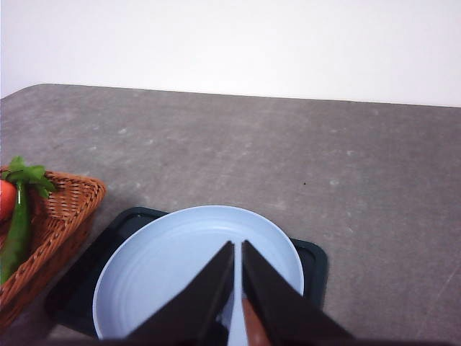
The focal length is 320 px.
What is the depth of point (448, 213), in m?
0.396
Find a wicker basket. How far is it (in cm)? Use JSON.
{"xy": [52, 237], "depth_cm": 32.9}
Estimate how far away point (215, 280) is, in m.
0.090
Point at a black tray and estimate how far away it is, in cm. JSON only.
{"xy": [69, 300], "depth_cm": 33.6}
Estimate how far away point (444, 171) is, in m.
0.459
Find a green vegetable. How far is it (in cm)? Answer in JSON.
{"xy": [19, 174], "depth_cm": 41.0}
